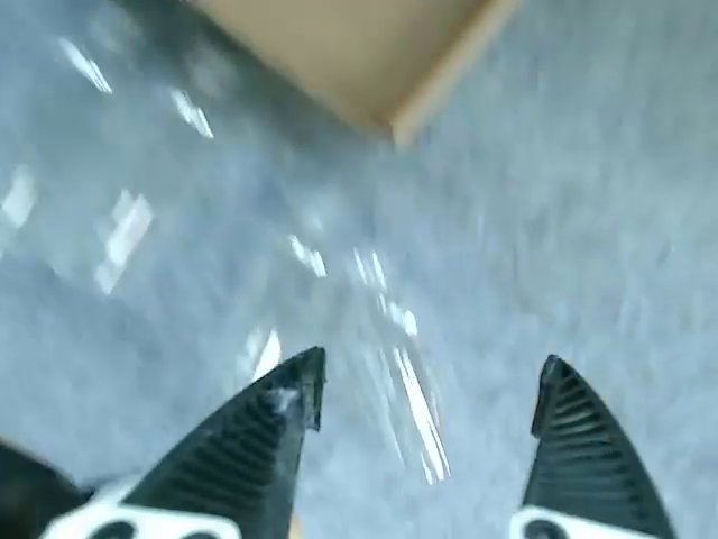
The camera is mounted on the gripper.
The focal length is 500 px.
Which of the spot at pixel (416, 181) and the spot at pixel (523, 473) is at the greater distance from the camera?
The spot at pixel (523, 473).
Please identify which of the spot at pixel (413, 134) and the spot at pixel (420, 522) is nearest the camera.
The spot at pixel (413, 134).
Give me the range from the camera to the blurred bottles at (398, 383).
26.0 cm.
